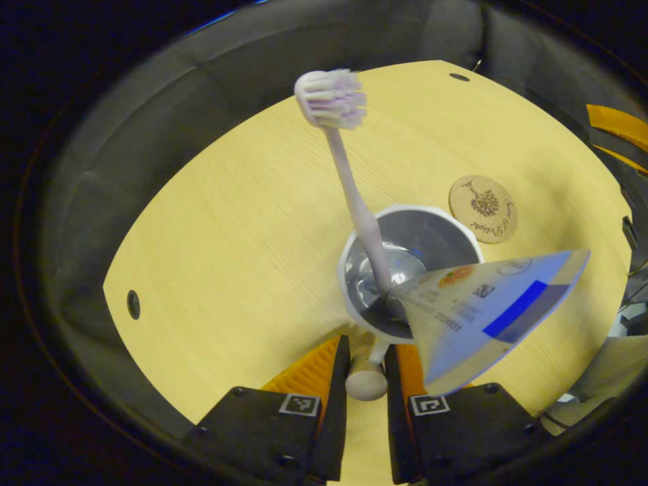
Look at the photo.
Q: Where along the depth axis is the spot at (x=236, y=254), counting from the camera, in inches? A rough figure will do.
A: 9 in.
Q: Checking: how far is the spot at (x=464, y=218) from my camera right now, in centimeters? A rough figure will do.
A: 19 cm.
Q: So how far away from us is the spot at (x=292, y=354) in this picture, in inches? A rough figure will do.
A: 8 in.
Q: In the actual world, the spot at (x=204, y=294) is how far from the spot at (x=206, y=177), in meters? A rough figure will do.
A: 0.19 m.
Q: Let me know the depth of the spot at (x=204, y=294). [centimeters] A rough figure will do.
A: 24 cm.
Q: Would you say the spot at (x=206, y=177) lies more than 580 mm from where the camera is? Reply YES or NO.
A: NO.
